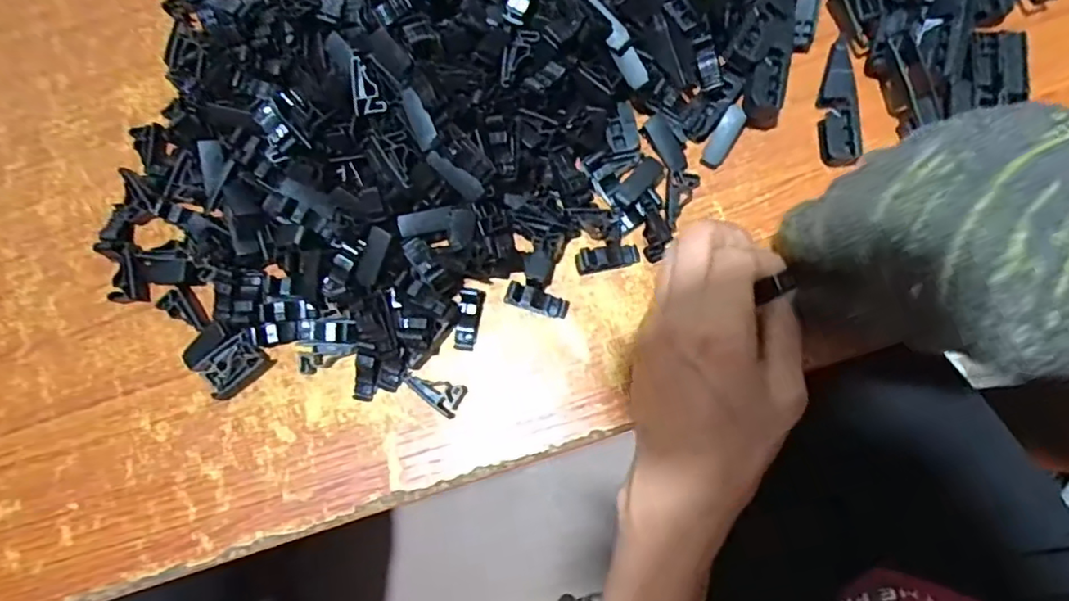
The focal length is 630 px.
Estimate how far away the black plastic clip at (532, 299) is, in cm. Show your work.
Edges: (506, 290), (567, 310)
Actual size ≈ 3.1 cm
Size in pixels = √((567 - 506)² + (310 - 290)²) = 64 px
Depth = focal length × actual size / size in pixels = 630 × 3.1 / 64 = 30.5 cm
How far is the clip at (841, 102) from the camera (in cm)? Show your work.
Edges: (833, 42), (845, 167)
Actual size ≈ 6.2 cm
Size in pixels = √((845 - 833)² + (167 - 42)²) = 126 px
Depth = focal length × actual size / size in pixels = 630 × 6.2 / 126 = 31.0 cm
